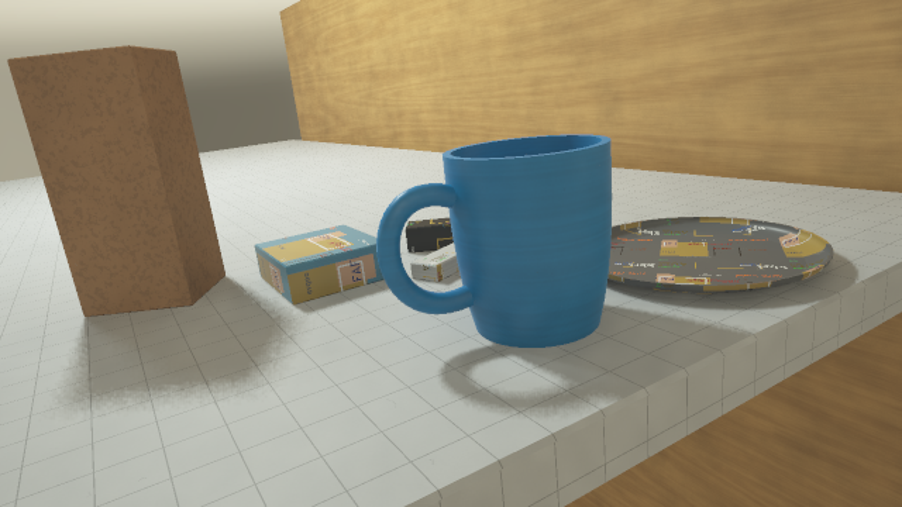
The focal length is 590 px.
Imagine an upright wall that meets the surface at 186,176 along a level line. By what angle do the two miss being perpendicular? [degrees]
90

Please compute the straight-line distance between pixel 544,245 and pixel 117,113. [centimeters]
24.9

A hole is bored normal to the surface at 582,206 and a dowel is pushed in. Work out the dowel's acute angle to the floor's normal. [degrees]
89

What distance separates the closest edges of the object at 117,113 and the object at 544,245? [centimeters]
16.1

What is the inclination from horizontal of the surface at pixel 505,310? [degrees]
81

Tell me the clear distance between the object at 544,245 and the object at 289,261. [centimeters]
8.4

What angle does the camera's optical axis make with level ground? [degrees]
16

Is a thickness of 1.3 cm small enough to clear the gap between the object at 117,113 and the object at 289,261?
yes

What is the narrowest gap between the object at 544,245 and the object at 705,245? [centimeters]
1.8

